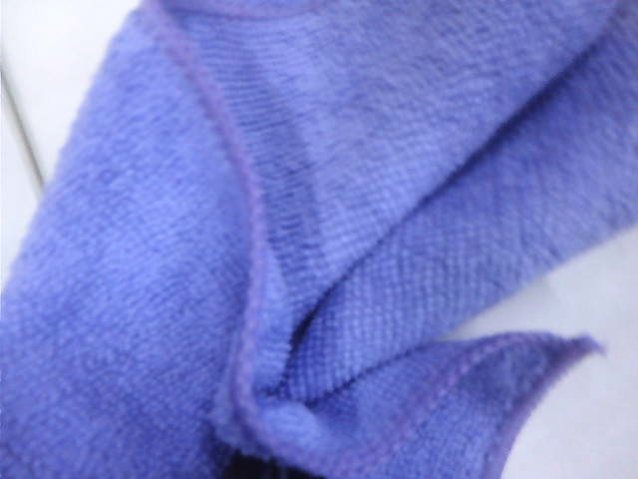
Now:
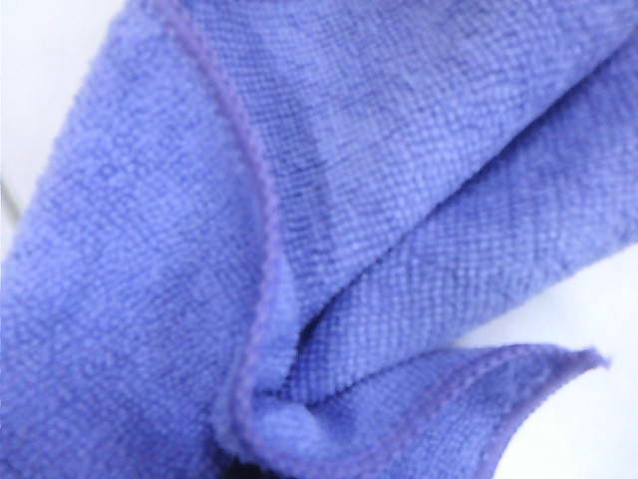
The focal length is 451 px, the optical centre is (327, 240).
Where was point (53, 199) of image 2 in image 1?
moved
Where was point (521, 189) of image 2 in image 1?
moved
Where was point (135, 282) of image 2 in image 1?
moved
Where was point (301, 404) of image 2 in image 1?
moved
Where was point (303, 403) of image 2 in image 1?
moved
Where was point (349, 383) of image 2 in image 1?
moved
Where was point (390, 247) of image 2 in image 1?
moved
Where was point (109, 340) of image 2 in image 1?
moved
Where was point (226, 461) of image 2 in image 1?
on the gripper
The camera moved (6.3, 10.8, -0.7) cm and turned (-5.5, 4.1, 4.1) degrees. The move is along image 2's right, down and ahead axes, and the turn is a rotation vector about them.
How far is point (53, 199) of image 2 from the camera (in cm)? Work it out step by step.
Same point in image 1: it moved, so can't triangulate
Estimated depth ≈ 8.8 cm
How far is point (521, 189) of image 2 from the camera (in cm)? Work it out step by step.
Same point in image 1: it moved, so can't triangulate
Estimated depth ≈ 9.7 cm
